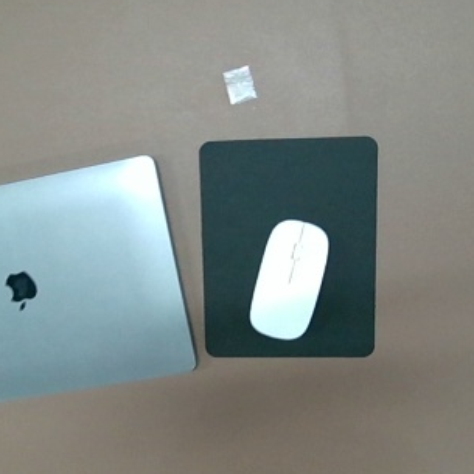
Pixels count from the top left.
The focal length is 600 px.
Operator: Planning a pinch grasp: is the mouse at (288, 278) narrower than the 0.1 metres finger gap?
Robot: Yes.
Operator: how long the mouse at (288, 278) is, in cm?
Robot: My estimate is 11.4 centimetres.
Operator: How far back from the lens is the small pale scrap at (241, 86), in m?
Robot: Somewhere near 0.544 metres.
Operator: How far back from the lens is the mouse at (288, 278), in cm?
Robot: The mouse at (288, 278) sits about 56.9 centimetres away.
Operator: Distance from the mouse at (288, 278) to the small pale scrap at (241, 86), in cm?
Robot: Estimated: 18.1 centimetres.
